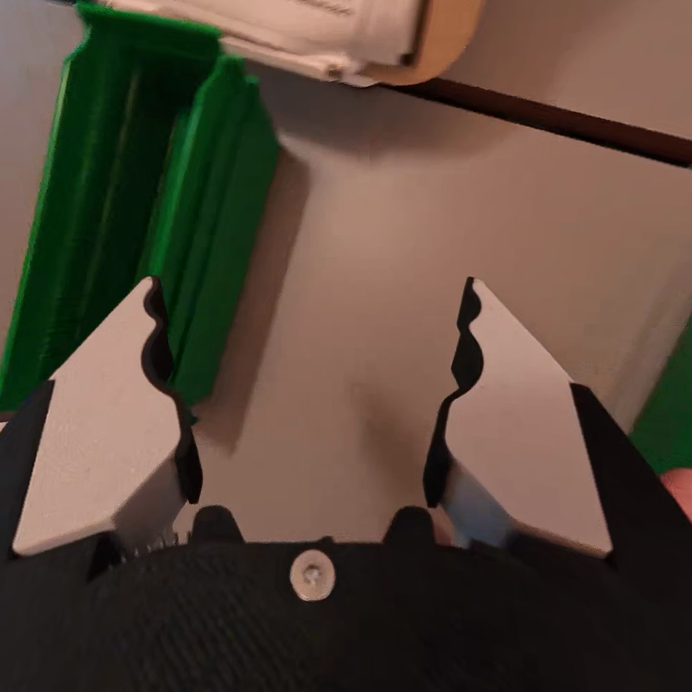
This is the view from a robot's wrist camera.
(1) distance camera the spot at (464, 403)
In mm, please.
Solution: 83
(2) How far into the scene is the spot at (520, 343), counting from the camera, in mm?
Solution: 100
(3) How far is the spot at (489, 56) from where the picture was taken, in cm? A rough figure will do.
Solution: 32
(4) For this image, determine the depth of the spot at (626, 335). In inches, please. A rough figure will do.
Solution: 13
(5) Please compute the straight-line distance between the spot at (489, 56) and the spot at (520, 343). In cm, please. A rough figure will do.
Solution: 34
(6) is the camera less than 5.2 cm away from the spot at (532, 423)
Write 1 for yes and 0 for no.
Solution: 0
